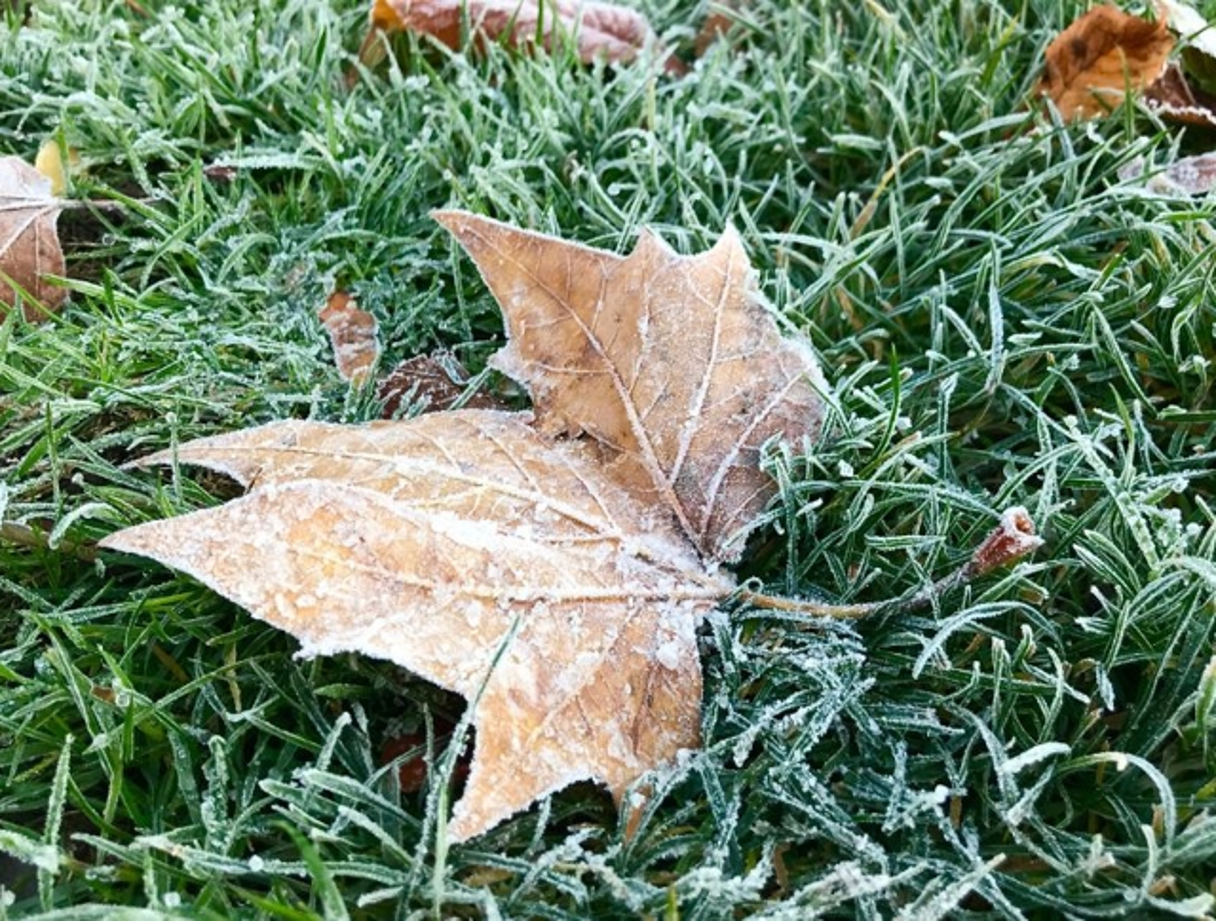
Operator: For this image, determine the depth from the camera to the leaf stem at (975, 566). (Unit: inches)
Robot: about 14.7 in
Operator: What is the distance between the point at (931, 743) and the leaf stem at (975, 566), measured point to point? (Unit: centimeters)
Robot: about 4.0 cm
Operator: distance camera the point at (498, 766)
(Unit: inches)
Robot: about 13.1 in
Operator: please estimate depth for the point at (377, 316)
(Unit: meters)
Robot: about 0.457 m
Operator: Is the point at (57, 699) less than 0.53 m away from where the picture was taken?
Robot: yes
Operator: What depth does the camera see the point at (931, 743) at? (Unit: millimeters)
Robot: about 369 mm
